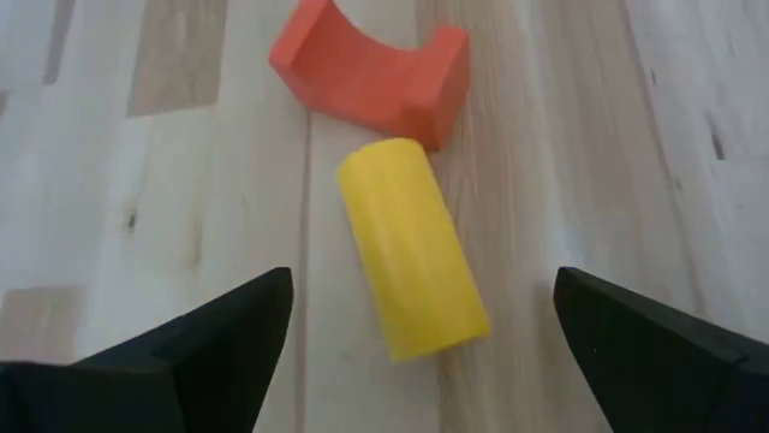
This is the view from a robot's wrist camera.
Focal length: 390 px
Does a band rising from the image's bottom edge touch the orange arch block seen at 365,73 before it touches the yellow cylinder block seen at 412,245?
no
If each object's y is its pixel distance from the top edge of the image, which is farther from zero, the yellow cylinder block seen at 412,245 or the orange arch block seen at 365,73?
the yellow cylinder block
